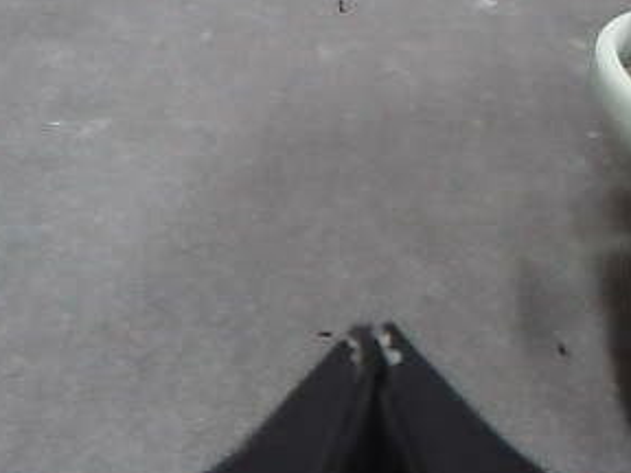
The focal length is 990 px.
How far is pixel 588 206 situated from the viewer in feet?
1.202

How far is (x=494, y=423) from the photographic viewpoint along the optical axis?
0.284m

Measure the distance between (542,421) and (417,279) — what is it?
69 millimetres

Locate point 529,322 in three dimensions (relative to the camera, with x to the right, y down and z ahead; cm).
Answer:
(6.8, 2.8, 31.6)

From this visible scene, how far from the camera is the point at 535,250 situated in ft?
1.131

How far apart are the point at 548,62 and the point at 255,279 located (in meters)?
0.205

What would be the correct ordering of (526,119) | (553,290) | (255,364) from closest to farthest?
1. (255,364)
2. (553,290)
3. (526,119)

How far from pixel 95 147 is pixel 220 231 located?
76 mm

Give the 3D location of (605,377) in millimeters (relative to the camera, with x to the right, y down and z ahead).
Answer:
(87, 42, 298)

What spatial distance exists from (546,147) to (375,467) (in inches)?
11.85

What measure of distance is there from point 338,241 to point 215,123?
92 mm

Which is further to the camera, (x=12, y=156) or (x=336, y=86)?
(x=336, y=86)

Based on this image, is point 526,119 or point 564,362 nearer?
point 564,362

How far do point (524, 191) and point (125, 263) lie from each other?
0.149 metres

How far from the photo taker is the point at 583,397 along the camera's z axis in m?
0.291

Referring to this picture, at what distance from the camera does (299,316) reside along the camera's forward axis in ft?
1.048

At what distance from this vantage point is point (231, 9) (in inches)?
19.63

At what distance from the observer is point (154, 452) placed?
0.908 feet

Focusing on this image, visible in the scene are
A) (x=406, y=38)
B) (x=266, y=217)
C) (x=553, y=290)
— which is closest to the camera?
(x=553, y=290)

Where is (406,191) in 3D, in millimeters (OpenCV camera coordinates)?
(34, -17, 374)

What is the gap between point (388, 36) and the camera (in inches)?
18.82

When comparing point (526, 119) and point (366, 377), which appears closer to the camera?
point (366, 377)

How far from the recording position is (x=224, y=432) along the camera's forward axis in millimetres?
282
